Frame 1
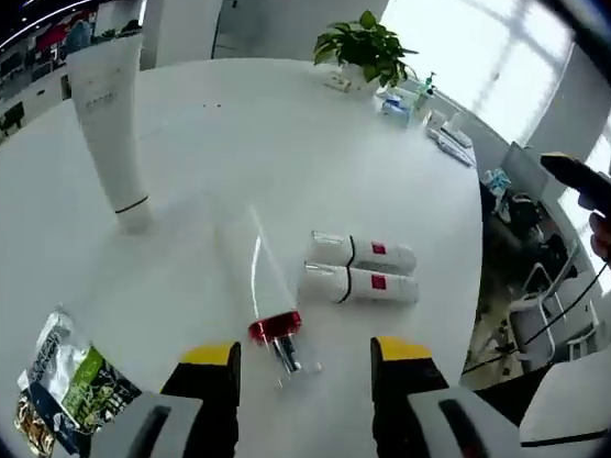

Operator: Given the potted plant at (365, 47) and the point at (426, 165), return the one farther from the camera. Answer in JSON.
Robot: {"result": "potted plant at (365, 47)"}
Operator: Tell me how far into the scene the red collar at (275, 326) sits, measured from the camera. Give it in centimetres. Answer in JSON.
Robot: {"result_cm": 14.6}
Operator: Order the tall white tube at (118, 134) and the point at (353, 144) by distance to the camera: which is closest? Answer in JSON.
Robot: {"result": "tall white tube at (118, 134)"}
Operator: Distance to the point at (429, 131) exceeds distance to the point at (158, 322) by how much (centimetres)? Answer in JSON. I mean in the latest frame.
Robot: {"result_cm": 59.4}
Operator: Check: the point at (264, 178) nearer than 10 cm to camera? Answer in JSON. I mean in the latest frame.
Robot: {"result": false}
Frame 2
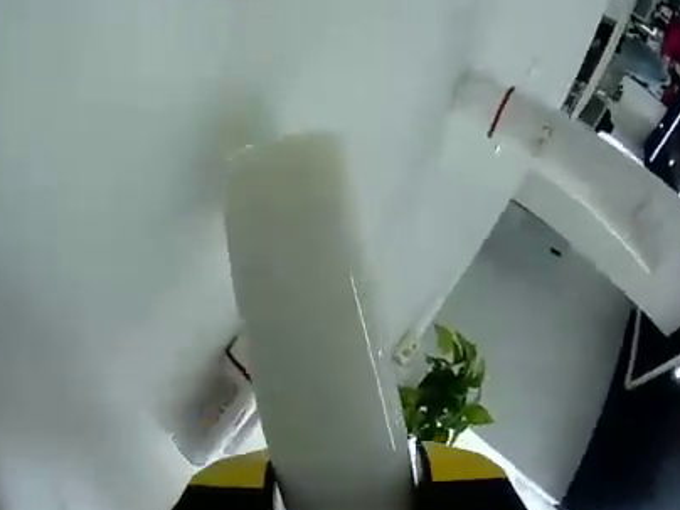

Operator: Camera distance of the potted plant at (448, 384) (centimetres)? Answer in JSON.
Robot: {"result_cm": 93.0}
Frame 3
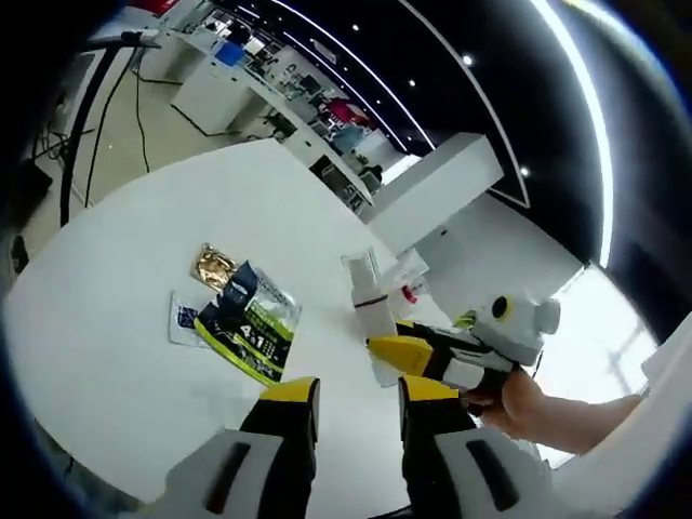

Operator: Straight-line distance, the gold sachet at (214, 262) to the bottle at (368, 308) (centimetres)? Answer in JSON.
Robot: {"result_cm": 21.4}
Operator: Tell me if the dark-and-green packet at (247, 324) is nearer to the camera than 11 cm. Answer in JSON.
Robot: {"result": false}
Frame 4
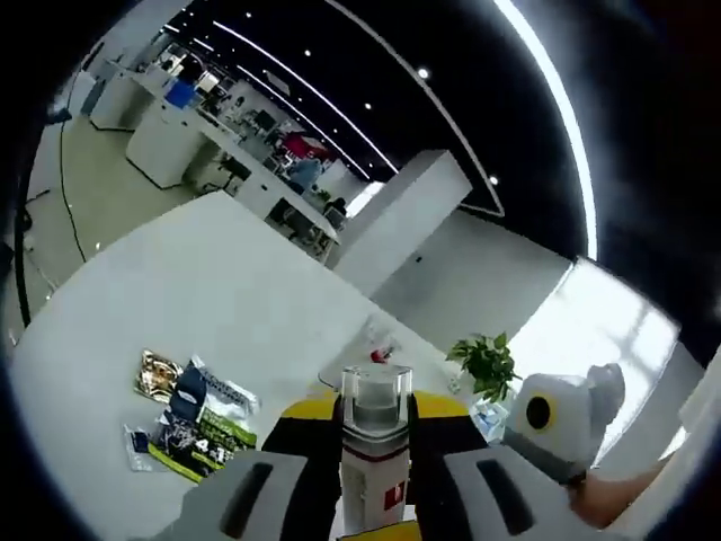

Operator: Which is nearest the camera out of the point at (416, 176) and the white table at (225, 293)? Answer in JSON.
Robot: {"result": "white table at (225, 293)"}
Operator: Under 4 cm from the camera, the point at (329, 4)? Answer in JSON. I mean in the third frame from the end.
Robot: {"result": false}
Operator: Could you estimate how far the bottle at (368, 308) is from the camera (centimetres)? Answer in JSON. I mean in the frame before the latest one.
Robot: {"result_cm": 16.8}
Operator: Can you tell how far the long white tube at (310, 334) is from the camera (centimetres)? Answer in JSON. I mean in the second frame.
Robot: {"result_cm": 8.8}
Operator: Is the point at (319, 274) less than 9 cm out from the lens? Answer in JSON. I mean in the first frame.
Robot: {"result": false}
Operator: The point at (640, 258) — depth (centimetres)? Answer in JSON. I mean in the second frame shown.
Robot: {"result_cm": 17.8}
